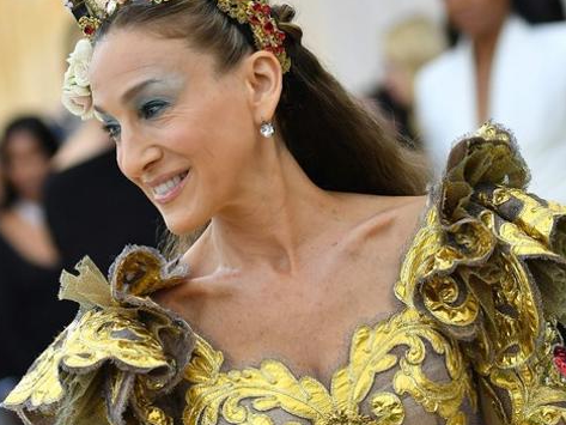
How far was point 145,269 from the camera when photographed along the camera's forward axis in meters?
2.49

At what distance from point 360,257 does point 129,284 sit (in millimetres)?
312

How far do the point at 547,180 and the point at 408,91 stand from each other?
191cm

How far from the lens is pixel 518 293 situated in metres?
2.38

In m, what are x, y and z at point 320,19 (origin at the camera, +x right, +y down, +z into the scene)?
(0.16, -0.84, 8.12)

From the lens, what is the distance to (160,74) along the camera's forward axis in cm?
240

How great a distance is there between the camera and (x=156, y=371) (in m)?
2.39

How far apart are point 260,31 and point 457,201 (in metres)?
0.36

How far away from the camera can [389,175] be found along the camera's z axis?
269 centimetres

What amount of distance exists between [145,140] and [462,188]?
0.42 m

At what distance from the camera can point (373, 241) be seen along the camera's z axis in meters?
2.52

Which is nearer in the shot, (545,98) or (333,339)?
(333,339)

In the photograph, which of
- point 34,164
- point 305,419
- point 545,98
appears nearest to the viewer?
point 305,419

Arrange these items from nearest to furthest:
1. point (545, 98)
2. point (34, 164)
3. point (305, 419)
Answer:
point (305, 419) → point (545, 98) → point (34, 164)

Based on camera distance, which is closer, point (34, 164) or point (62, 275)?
point (62, 275)

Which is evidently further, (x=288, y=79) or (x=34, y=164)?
(x=34, y=164)

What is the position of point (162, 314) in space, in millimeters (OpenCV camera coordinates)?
(-158, 133, 2421)

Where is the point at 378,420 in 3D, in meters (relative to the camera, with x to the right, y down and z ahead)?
(0.12, 0.26, 2.36)

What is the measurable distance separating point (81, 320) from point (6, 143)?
167 inches

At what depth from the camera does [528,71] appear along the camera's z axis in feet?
15.3

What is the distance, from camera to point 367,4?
7.86 metres

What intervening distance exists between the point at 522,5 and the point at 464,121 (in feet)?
1.16

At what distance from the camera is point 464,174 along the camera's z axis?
2447 mm
